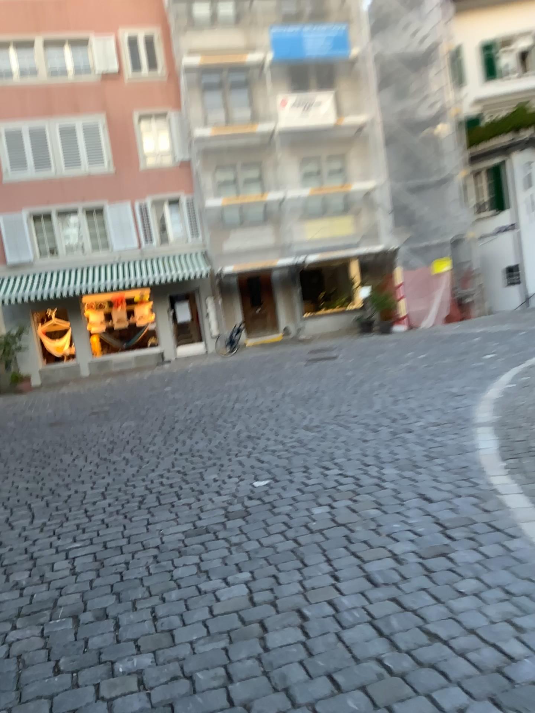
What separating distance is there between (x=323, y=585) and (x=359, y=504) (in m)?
1.06

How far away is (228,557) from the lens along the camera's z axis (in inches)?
127

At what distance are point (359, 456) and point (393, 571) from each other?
6.63ft

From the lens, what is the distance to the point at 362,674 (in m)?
2.10

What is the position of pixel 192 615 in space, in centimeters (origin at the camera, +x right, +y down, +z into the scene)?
(-33, 120, 266)

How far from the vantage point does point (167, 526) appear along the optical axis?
380 cm

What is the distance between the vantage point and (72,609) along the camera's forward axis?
9.34ft

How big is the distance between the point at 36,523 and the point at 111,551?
0.96 m

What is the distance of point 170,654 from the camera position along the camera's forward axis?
2.38m

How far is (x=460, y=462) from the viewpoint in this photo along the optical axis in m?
4.39

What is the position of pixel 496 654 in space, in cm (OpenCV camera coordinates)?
(82, 109, 212)

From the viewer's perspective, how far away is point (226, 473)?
4.83m

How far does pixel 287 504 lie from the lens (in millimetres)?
3959

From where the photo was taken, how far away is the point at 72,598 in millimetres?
2965

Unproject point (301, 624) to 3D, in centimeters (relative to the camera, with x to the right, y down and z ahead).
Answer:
(14, 115, 247)
